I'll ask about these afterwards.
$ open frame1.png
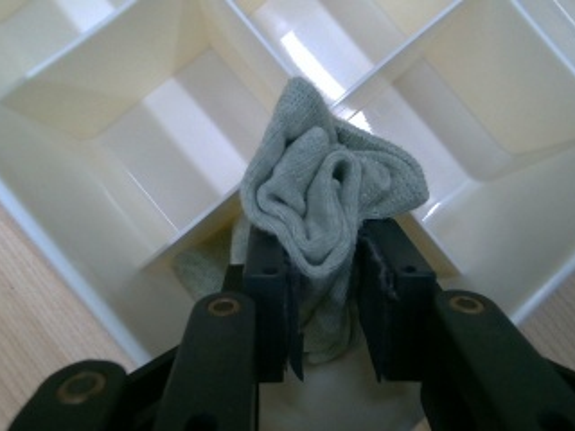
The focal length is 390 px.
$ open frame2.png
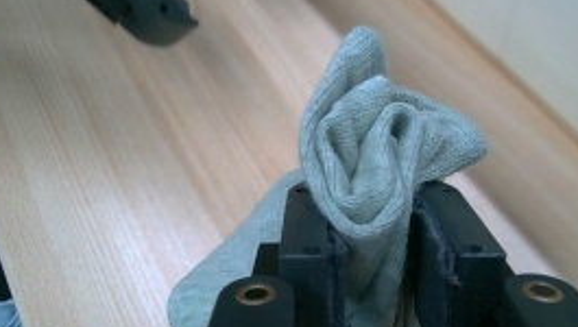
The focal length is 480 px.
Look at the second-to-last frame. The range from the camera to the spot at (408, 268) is 74mm.
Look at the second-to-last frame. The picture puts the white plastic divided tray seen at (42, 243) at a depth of 71mm.
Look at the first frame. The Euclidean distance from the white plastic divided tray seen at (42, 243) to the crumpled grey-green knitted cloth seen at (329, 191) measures 58mm.
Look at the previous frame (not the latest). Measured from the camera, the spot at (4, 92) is 102mm away.
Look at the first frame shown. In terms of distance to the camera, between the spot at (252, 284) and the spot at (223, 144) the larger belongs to the spot at (223, 144).
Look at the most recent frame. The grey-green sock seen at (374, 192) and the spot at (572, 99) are 120mm apart.
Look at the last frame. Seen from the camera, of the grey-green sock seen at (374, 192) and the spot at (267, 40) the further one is the spot at (267, 40).
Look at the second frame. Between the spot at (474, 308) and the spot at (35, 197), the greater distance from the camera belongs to the spot at (35, 197).
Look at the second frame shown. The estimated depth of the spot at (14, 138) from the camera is 231mm.
